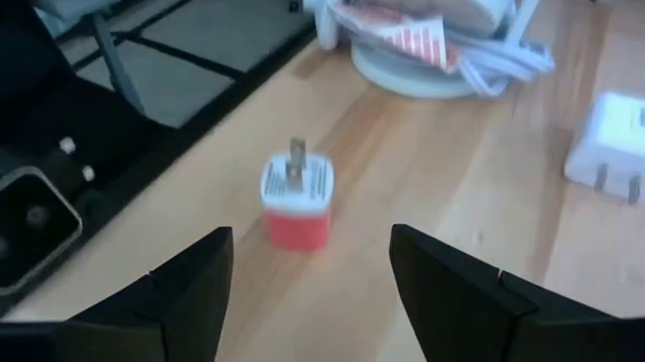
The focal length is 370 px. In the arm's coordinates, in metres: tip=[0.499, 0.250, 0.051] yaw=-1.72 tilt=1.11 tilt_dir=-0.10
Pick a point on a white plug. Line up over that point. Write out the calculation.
White plug: at (610, 157)
Where the gripper would land: (326, 322)
Offset right in the picture ≈ 0.137 m
Offset up in the picture ≈ 0.065 m
Picture right, in the arm's axes = (cos(yaw), sin(yaw)) = (cos(-1.72), sin(-1.72)) = (-0.149, -0.989)
Picture up, in the arm's axes = (-sin(yaw), cos(yaw)) = (0.989, -0.149)
Move = offset right * picture right + offset up * picture up = 0.137 * (-0.149, -0.989) + 0.065 * (0.989, -0.149) = (0.044, -0.145) m
Goal = tip + move = (0.499, 0.250) + (0.044, -0.145) = (0.543, 0.105) m
Length of the move = sqrt(0.044^2 + (-0.145)^2) = 0.152 m
Lined up to begin with (within 0.02 m)? 0.152 >= 0.02, so no
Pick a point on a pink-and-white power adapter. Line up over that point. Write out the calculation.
Pink-and-white power adapter: at (295, 187)
Where the gripper would land: (326, 322)
Offset right in the picture ≈ -0.009 m
Offset up in the picture ≈ 0.041 m
Picture right, in the arm's axes = (cos(yaw), sin(yaw)) = (cos(-1.72), sin(-1.72)) = (-0.149, -0.989)
Picture up, in the arm's axes = (-sin(yaw), cos(yaw)) = (0.989, -0.149)
Move = offset right * picture right + offset up * picture up = -0.009 * (-0.149, -0.989) + 0.041 * (0.989, -0.149) = (0.042, 0.003) m
Goal = tip + move = (0.499, 0.250) + (0.042, 0.003) = (0.541, 0.253) m
Length of the move = sqrt(0.042^2 + 0.003^2) = 0.042 m
Lined up to begin with (within 0.02 m)? 0.042 >= 0.02, so no
